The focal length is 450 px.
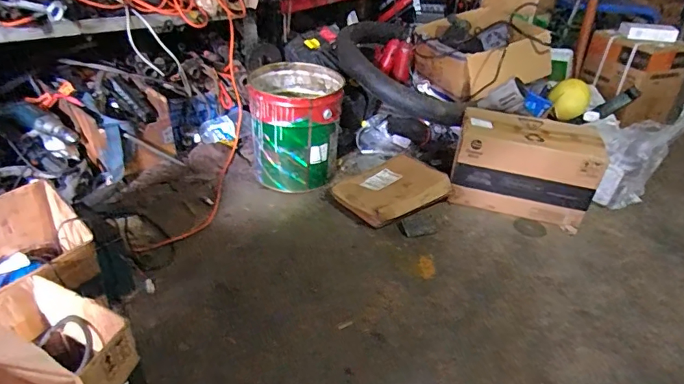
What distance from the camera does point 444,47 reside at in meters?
1.59

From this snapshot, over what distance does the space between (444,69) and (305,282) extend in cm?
91.2

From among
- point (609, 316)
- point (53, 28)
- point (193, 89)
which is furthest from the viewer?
point (193, 89)

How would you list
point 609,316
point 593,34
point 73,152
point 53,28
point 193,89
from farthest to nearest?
point 593,34 → point 193,89 → point 73,152 → point 53,28 → point 609,316

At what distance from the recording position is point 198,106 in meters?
1.68

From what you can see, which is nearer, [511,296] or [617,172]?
[511,296]

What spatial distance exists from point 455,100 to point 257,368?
1150mm

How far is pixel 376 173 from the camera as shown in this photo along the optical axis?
147.5 centimetres

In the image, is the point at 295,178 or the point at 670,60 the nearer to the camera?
the point at 295,178

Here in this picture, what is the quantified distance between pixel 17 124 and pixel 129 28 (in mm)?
429

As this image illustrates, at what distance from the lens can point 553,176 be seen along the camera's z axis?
1303 mm

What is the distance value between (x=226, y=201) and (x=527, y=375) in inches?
38.36

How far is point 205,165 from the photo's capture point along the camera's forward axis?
1552 mm

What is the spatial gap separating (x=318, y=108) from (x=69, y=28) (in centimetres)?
72.2

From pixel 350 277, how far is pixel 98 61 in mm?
1146

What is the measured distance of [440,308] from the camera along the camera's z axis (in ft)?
3.53

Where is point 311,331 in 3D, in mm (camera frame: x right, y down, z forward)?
(-69, 312, 1014)

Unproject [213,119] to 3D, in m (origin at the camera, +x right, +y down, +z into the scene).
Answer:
(-0.490, -0.278, 1.718)

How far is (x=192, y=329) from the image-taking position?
992 millimetres

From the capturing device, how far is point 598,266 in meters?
1.20

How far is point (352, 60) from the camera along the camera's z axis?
1529mm

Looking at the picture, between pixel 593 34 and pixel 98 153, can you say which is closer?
pixel 98 153

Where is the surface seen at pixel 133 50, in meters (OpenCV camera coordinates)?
(-0.713, -0.482, 1.544)
